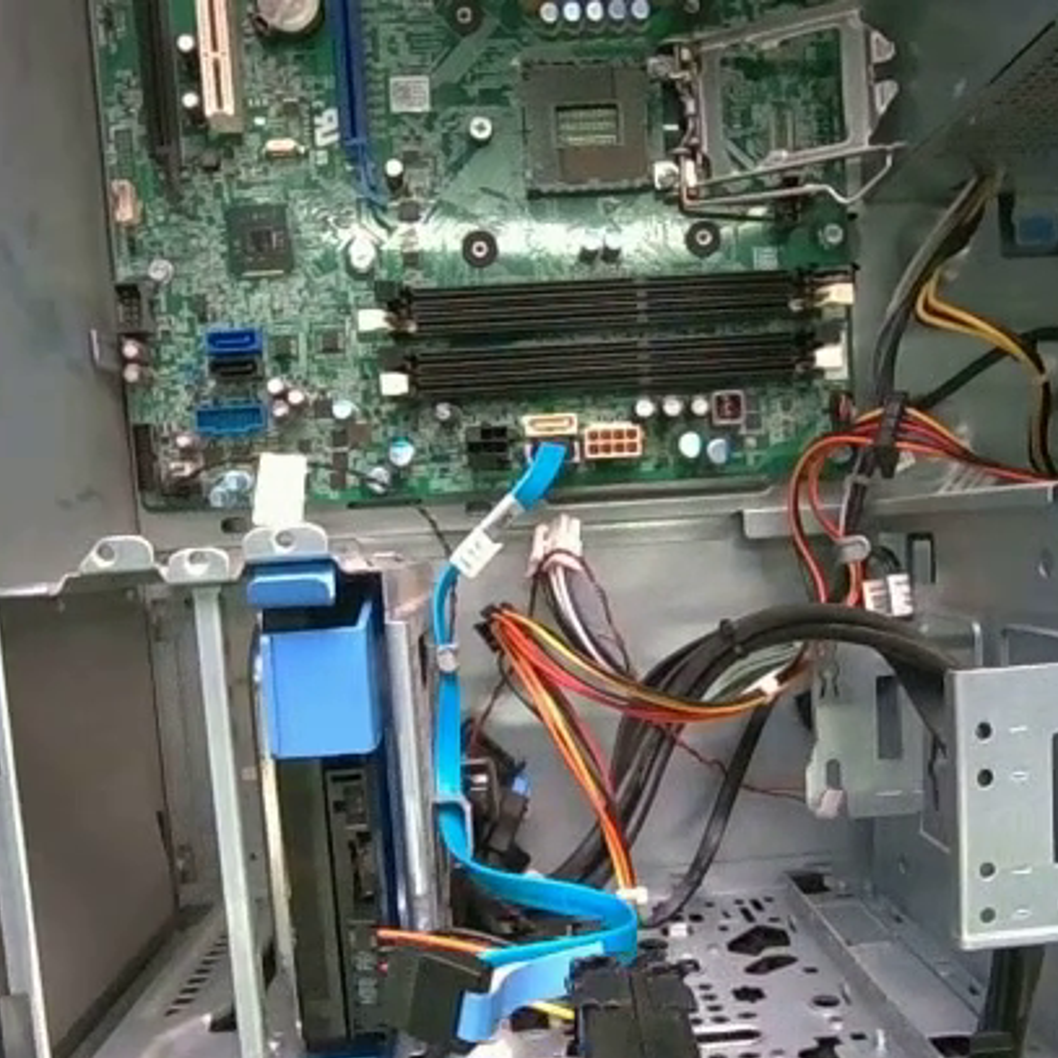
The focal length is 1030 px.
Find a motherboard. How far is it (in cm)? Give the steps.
Position in the image: (435, 235)
Edges: (115, 254), (848, 254)
Size in the image = 848 - 115 = 733 px
Actual size ≈ 24.9 cm
Depth = focal length * actual size / size in the image = 1030 * 24.9 / 733 = 35.0 cm
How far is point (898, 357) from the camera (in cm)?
36.6
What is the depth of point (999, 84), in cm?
27.0
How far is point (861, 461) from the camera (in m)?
0.347
